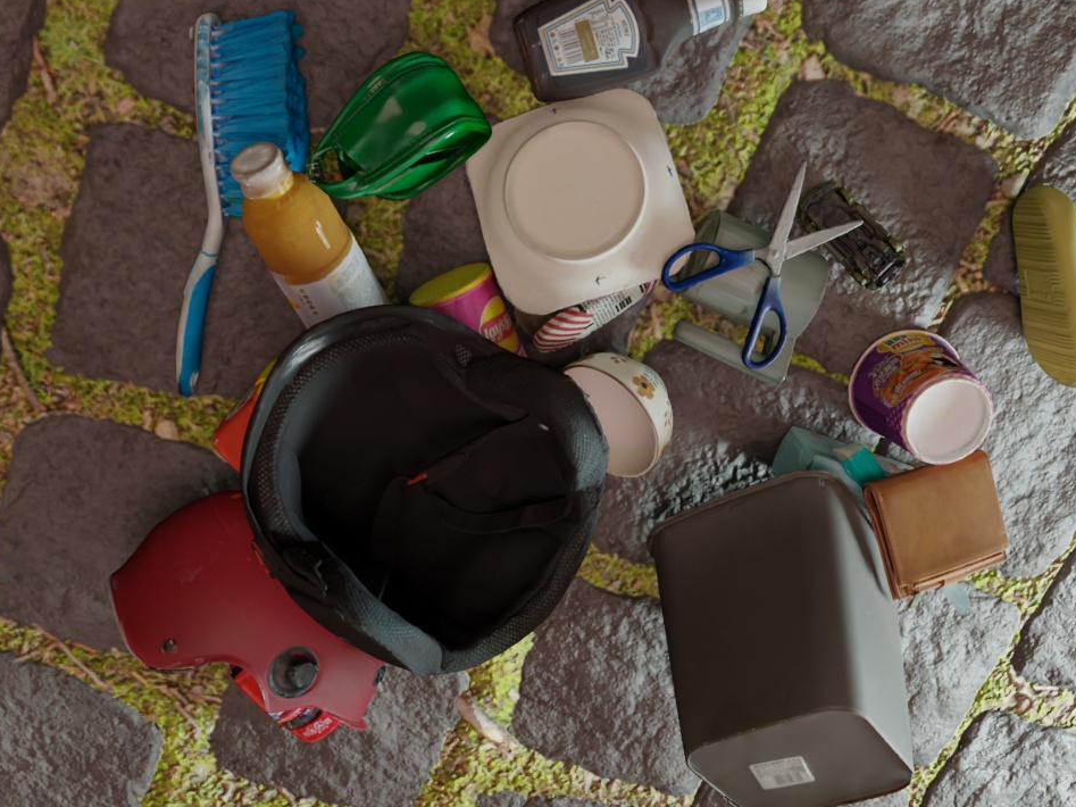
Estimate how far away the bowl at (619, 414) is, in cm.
90.3
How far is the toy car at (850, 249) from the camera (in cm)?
90.6
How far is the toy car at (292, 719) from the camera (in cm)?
97.8
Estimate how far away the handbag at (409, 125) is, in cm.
77.7
